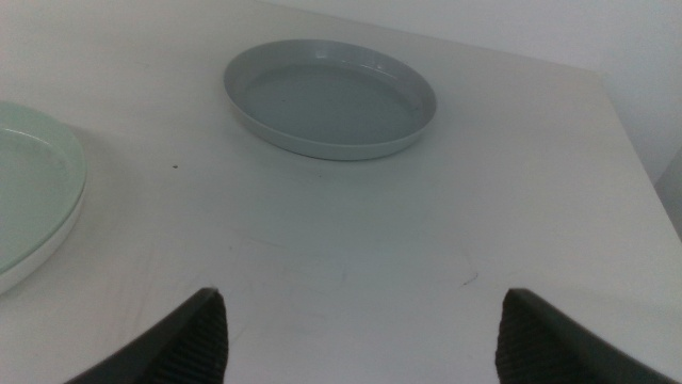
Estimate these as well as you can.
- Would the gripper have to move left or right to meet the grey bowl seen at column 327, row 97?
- left
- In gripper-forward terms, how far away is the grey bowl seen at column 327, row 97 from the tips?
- 34.1 centimeters
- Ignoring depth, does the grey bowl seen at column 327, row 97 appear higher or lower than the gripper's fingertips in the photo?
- higher
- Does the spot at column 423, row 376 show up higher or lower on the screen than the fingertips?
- lower
